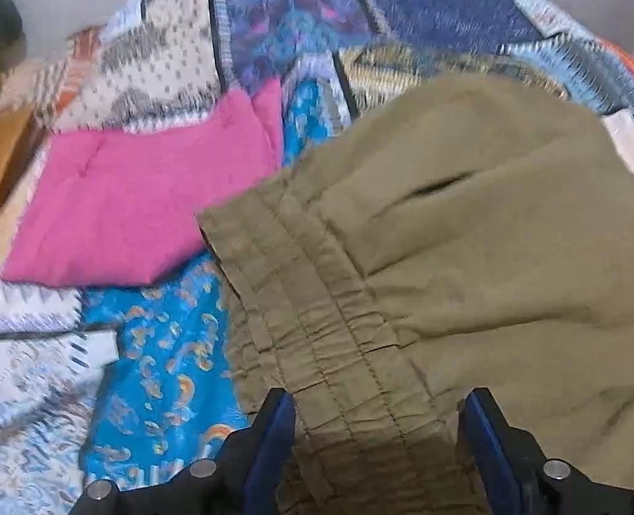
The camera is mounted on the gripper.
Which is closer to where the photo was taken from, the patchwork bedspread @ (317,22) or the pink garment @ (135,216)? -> the pink garment
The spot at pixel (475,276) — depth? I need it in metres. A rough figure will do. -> 0.14 m
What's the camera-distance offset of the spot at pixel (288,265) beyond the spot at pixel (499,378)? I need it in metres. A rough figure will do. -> 0.04 m
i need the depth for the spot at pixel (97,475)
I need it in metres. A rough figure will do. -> 0.17 m
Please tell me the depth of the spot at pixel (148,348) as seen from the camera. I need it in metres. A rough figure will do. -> 0.21 m
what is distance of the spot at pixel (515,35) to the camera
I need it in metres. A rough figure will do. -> 0.37 m
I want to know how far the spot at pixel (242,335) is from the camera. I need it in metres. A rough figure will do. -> 0.15 m
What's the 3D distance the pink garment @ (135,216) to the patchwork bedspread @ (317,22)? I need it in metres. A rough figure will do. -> 0.31 m
